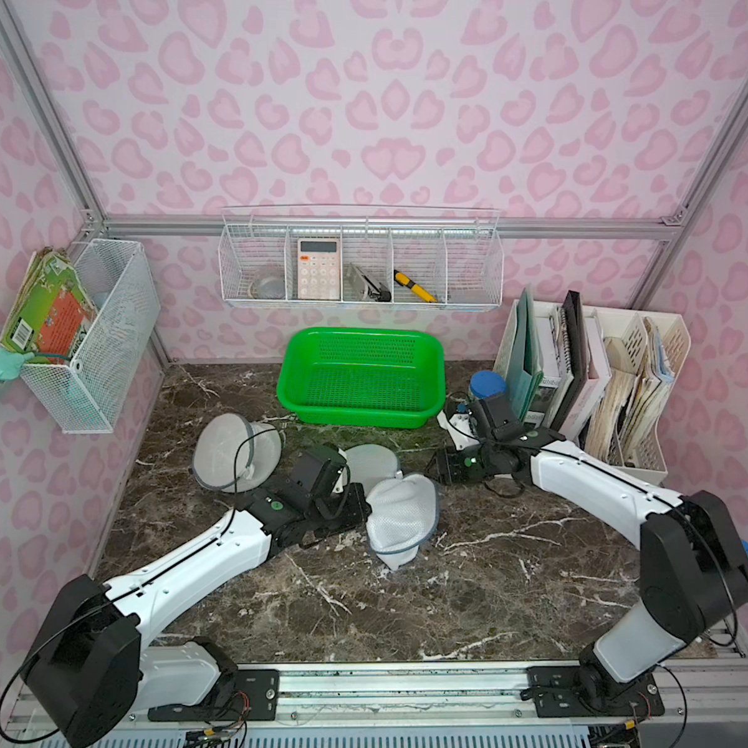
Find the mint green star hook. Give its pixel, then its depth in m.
(0, 363), 0.638 m
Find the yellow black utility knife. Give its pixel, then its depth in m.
(397, 276), 1.006 m
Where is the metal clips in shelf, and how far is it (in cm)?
(379, 292), 93.3 cm
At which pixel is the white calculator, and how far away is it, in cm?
(318, 258), 96.0 cm
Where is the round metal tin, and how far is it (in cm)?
(268, 287), 94.7 cm
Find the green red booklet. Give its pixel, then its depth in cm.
(53, 307), 74.8 cm
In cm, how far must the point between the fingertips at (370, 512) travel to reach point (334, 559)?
14.7
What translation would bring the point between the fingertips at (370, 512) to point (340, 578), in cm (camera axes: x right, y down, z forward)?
-5.5, 13.7, 4.9
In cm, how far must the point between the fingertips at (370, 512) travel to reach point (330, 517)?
16.6
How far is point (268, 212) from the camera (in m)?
0.966
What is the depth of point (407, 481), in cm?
92.0
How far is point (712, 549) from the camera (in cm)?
49.5
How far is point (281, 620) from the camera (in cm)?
82.8
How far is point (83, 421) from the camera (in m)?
0.797
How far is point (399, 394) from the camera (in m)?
1.155
